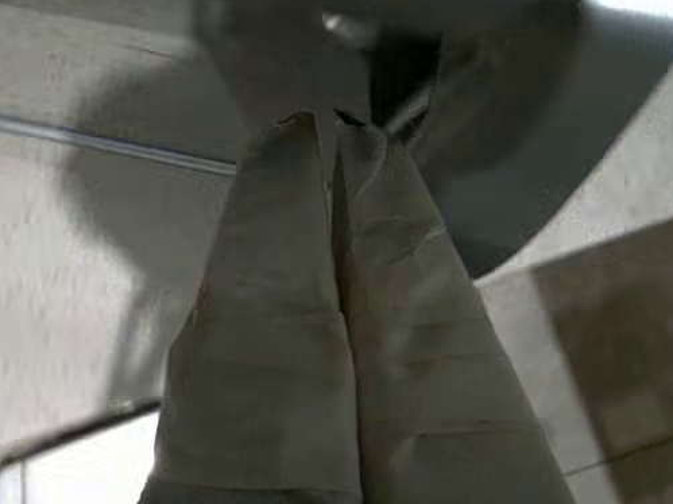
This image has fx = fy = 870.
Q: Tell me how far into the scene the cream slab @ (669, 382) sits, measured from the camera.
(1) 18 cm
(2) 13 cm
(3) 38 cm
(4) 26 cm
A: (3) 38 cm
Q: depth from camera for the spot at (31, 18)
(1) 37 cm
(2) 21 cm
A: (1) 37 cm
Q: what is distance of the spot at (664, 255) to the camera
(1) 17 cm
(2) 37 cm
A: (2) 37 cm
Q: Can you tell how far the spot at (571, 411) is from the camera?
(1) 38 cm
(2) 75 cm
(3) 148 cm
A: (1) 38 cm
